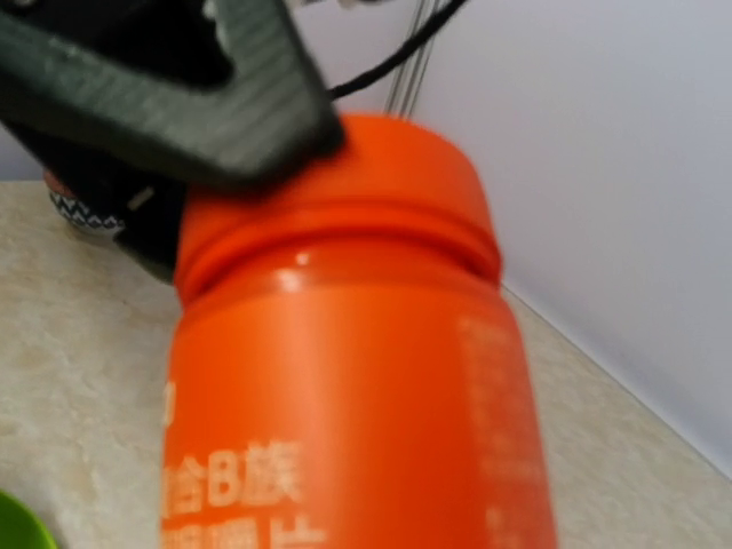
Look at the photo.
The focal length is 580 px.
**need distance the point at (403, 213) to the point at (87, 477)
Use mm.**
339 mm

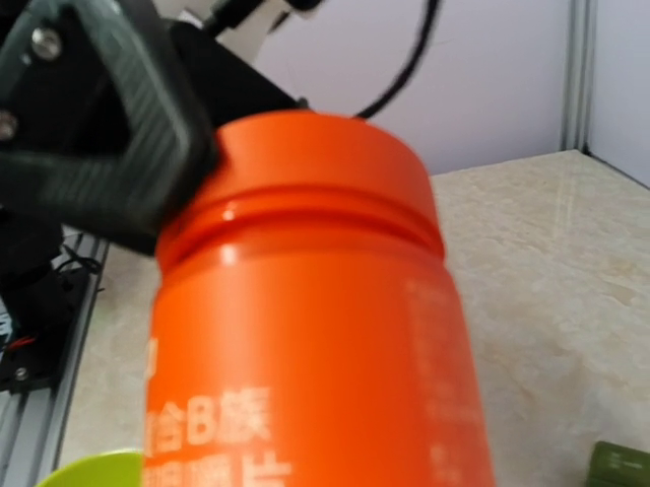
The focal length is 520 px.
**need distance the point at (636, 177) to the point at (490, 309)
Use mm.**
421 mm

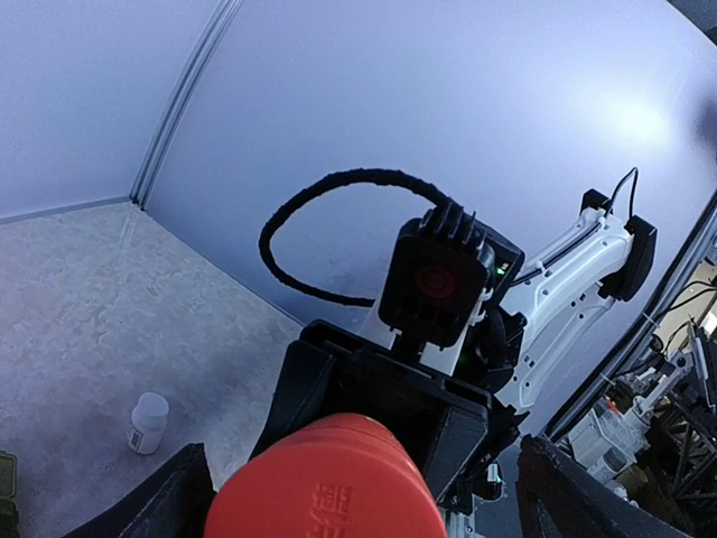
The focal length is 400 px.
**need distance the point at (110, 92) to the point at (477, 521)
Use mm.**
875 mm

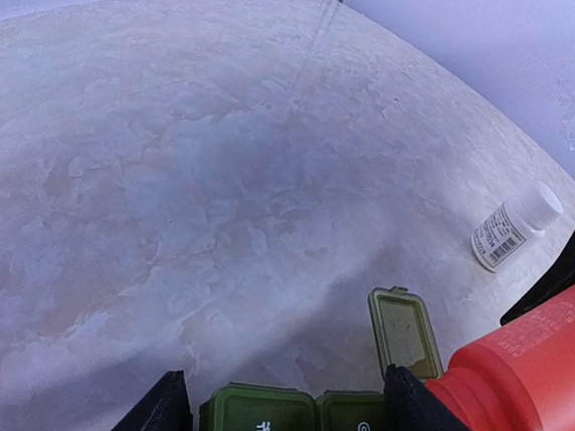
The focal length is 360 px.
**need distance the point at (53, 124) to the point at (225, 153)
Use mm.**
96 mm

